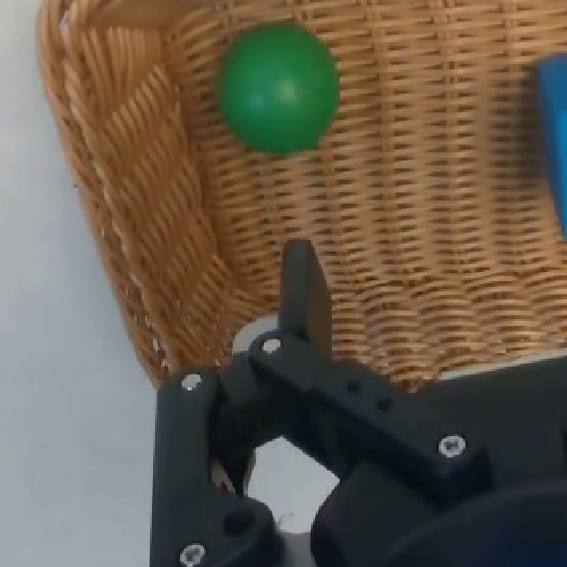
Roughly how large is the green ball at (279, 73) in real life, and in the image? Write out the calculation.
Real span ≈ 4.3 cm
Edges: (279, 24), (279, 152)
Apparent span = 152 − 24 = 128 px
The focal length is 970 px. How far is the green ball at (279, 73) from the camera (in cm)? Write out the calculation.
Depth = focal length × real span / apparent span = 970 × 4.3 / 128 = 32.6 cm
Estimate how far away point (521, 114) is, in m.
0.374
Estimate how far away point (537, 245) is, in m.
0.413
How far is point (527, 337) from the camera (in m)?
0.407
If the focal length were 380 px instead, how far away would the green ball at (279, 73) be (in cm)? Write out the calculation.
Depth = focal length × real span / apparent span = 380 × 4.3 / 128 = 12.8 cm
